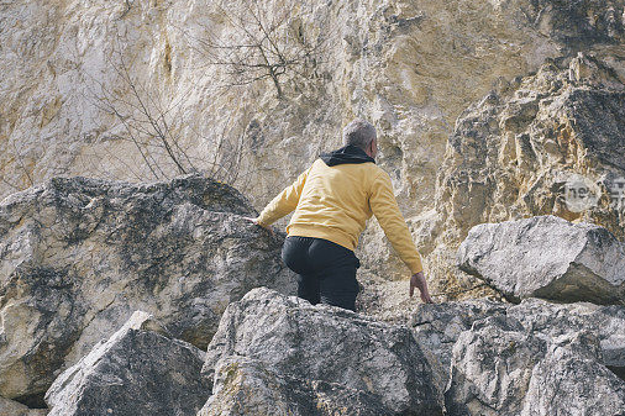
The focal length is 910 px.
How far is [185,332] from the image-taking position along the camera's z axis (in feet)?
18.9

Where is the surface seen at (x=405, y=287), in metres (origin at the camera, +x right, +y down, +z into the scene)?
(0.72, 0.61, 7.05)

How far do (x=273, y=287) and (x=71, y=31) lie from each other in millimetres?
8393

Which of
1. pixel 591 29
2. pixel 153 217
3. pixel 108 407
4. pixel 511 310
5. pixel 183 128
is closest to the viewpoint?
pixel 108 407

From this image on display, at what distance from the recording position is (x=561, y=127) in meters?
6.49

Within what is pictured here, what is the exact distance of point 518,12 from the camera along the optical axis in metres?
7.78

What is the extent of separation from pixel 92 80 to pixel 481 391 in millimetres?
9313

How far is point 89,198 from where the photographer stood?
628 centimetres

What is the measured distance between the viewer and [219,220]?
6.03 metres

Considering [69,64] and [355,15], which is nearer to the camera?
[355,15]

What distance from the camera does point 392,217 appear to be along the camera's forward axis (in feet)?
17.5

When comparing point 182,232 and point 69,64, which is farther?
point 69,64

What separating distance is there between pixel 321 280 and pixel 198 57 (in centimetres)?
689

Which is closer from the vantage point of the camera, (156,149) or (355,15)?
(355,15)

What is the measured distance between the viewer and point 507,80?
7.67 meters

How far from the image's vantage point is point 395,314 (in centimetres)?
560

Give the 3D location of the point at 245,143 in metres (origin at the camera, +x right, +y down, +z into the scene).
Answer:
(-0.73, -0.70, 9.90)

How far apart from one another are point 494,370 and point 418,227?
3.22 meters

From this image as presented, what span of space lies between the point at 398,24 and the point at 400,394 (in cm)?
463

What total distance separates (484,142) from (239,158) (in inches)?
135

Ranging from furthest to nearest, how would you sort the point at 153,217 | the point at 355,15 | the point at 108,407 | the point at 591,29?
the point at 355,15 → the point at 591,29 → the point at 153,217 → the point at 108,407

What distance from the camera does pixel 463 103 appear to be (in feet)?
25.8

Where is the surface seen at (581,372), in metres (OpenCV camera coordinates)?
(1.19, 0.73, 4.01)
